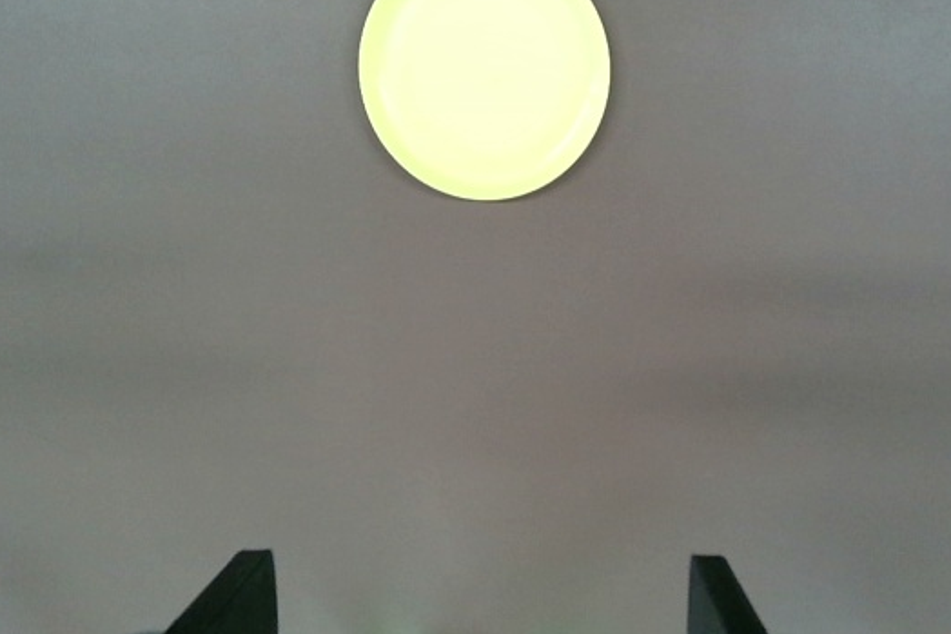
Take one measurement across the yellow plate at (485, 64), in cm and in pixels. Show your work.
True size: about 18.5 cm
Edges: (360, 68), (608, 68)
Apparent size = 608 - 360 = 248 px
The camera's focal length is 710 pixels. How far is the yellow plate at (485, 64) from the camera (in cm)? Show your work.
Distance = focal length * true size / apparent size = 710 * 18.5 / 248 = 53.0 cm
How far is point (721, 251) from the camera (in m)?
0.57
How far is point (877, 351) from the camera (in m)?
0.60
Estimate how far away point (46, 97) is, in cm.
53.0
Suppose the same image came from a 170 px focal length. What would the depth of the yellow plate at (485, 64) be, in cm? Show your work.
Distance = focal length * true size / apparent size = 170 * 18.5 / 248 = 12.7 cm
